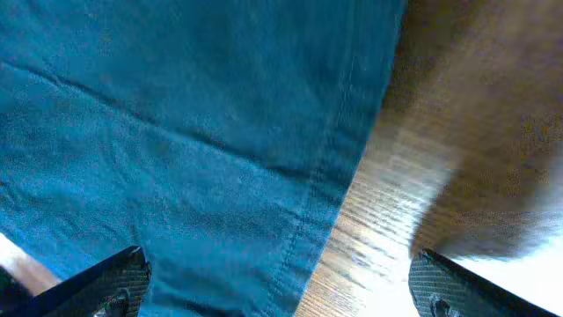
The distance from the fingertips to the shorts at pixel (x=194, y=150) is 6.3 cm.
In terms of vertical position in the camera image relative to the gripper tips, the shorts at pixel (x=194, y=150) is further up.
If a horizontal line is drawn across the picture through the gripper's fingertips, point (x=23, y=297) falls below it.
